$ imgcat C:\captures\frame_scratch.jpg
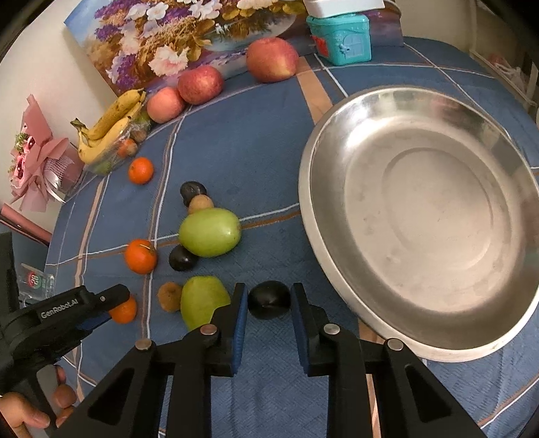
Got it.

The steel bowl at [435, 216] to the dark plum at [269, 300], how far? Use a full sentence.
In the real scene, the steel bowl at [435, 216] and the dark plum at [269, 300] are separated by 0.136 meters, point to point.

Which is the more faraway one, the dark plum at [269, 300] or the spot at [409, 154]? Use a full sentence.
Comparing the dark plum at [269, 300] with the spot at [409, 154], the object at greater depth is the spot at [409, 154].

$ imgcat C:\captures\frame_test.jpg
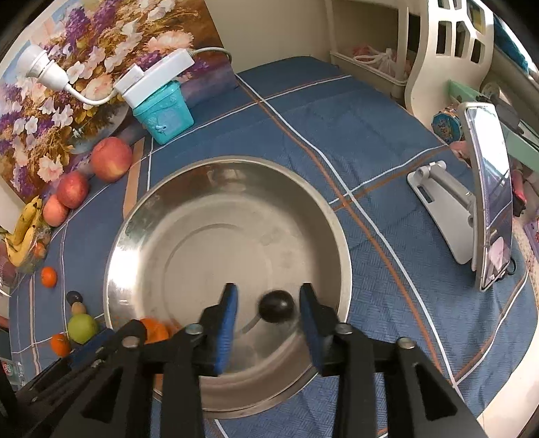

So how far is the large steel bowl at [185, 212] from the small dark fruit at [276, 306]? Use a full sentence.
The distance from the large steel bowl at [185, 212] to the small dark fruit at [276, 306] is 0.142 meters.

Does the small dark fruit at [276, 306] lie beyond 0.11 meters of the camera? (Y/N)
Y

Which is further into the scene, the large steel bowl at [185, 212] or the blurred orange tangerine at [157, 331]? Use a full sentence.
Comparing how far the large steel bowl at [185, 212] and the blurred orange tangerine at [157, 331] are from the camera, the farther is the large steel bowl.

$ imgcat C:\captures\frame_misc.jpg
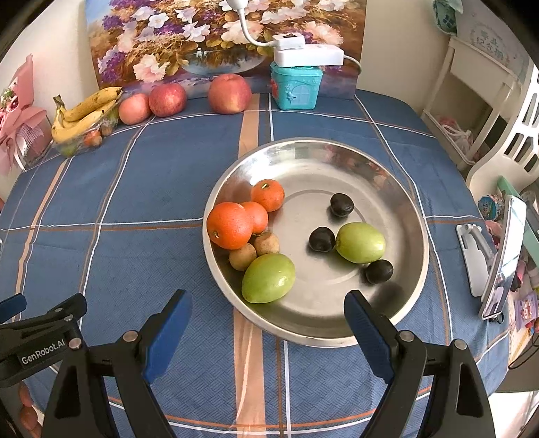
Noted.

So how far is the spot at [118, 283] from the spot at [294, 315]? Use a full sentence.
The spot at [118, 283] and the spot at [294, 315] sit about 0.186 meters from each other.

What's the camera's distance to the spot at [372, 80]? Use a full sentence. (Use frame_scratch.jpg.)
The range from the camera to the spot at [372, 80] is 0.199 meters.

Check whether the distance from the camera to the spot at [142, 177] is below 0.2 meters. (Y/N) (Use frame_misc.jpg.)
N

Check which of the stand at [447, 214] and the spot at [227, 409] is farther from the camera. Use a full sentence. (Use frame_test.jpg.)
Ranking the stand at [447, 214] and the spot at [227, 409] by depth, the farther comes out as the stand at [447, 214].

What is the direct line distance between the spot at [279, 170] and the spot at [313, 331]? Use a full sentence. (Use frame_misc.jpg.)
The actual distance between the spot at [279, 170] and the spot at [313, 331] is close to 0.182 meters.

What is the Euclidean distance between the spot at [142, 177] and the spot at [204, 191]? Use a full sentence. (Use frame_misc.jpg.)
The Euclidean distance from the spot at [142, 177] to the spot at [204, 191] measures 0.106 meters.

